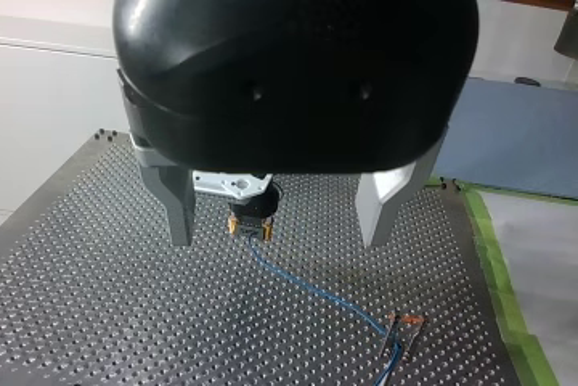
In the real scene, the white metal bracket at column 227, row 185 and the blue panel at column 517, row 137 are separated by 36.3 in, point to point.
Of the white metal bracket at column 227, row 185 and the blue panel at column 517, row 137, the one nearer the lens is the white metal bracket.
